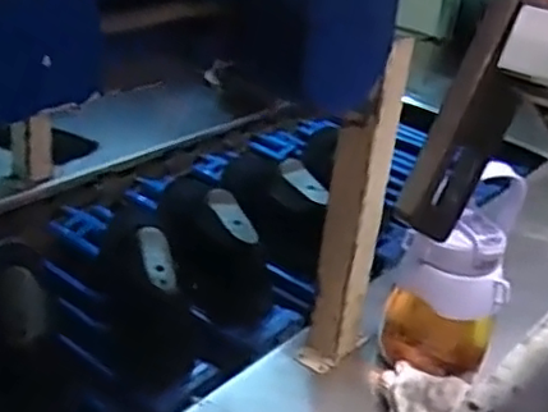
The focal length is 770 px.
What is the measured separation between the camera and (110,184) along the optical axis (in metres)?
1.127

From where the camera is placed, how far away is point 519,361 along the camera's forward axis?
578 millimetres

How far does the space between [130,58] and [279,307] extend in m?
0.469

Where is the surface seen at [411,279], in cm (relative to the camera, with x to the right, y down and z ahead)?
(13.2, 7.0, 73.8)

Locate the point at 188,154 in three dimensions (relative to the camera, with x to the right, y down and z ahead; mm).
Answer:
(-139, -84, 1250)

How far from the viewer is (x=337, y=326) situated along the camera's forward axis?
2.510 ft

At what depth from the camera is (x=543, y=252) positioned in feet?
3.441

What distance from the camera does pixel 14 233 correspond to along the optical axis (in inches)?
41.23

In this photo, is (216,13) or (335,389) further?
(335,389)

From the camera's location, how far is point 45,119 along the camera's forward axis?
3.364ft

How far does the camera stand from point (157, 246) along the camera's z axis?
80.8 cm

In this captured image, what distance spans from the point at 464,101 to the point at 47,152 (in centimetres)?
91.1

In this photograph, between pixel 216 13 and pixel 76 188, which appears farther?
pixel 76 188

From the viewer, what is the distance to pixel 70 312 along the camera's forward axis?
81.6 centimetres

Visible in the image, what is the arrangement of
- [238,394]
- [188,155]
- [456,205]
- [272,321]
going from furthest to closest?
1. [188,155]
2. [272,321]
3. [238,394]
4. [456,205]

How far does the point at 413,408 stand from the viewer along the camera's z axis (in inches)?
27.02

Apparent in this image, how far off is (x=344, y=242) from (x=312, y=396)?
15.6 cm

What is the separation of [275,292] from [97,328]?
204 millimetres

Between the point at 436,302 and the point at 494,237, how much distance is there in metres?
0.082

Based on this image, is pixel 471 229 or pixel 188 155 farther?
pixel 188 155

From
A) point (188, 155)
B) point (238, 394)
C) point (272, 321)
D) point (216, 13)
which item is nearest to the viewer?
point (216, 13)

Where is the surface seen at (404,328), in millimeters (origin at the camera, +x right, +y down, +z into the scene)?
(133, 124, 787)

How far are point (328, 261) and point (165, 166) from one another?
0.532m
